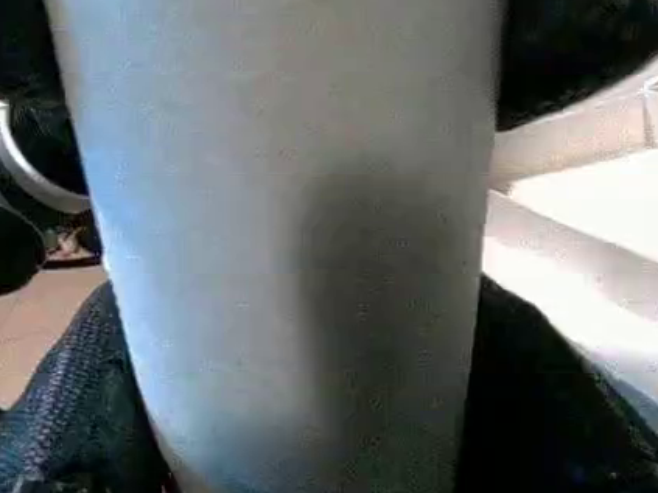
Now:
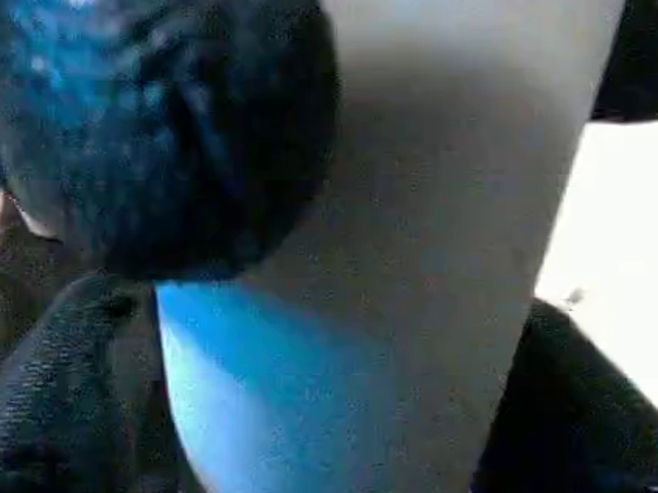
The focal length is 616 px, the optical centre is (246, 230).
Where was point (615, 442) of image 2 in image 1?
on the gripper
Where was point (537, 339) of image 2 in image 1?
on the gripper
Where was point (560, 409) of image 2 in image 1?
on the gripper
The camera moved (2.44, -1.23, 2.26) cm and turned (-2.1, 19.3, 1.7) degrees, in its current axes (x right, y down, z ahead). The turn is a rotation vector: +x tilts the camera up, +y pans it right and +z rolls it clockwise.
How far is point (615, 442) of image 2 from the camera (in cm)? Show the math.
Match in image 1: it moves with the camera, so can't triangulate
Estimated depth: about 6.2 cm
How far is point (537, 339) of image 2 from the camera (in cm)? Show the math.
Match in image 1: it moves with the camera, so can't triangulate
Estimated depth: about 7.4 cm
